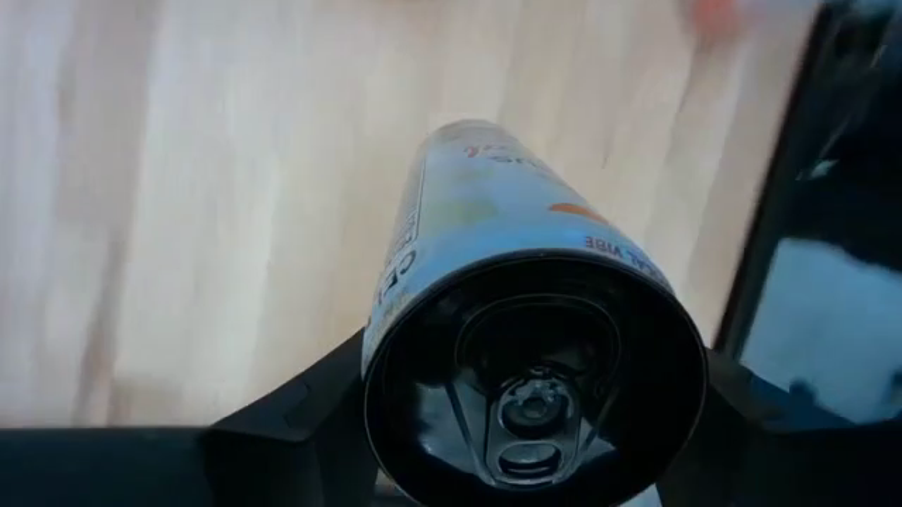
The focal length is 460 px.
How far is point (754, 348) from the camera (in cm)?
41.1
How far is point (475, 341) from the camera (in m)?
0.07
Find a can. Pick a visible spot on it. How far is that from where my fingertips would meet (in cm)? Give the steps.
Where the fingertips would meet: pixel (497, 338), depth ≈ 11.0 cm
Can: pixel (533, 366), depth ≈ 7.3 cm
Ahead = object depth − fingertip depth = 7.3 − 11.0 = -3.7 cm
Right of the fingertips ≈ 0.2 cm
Down from the fingertips ≈ -0.2 cm
Total distance = √(ahead² + right² + down²) = √((-3.7)² + 0.2² + (-0.2)²) = 3.7 cm
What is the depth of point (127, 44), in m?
0.30
